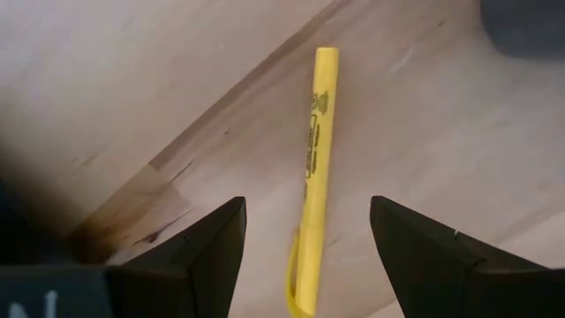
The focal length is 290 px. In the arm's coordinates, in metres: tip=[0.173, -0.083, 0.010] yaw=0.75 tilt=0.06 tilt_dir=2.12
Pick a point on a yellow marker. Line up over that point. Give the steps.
Yellow marker: at (309, 242)
Going straight down, the gripper lands at: (306, 189)
Error right in the picture ≈ 0.002 m
Error up in the picture ≈ -0.028 m
Picture right, in the arm's axes = (cos(yaw), sin(yaw)) = (cos(0.75), sin(0.75)) = (0.732, 0.682)
Picture up, in the arm's axes = (-sin(yaw), cos(yaw)) = (-0.682, 0.732)
Move = error right · picture right + error up · picture up = 0.002 · (0.732, 0.682) + (-0.028) · (-0.682, 0.732) = (0.021, -0.019) m
Goal = tip + move = (0.173, -0.083) + (0.021, -0.019) = (0.194, -0.102) m
Distance to move = √(0.021² + (-0.019)²) = 0.028 m
Already lined up (within 0.02 m)? 0.028 ≥ 0.02, so no
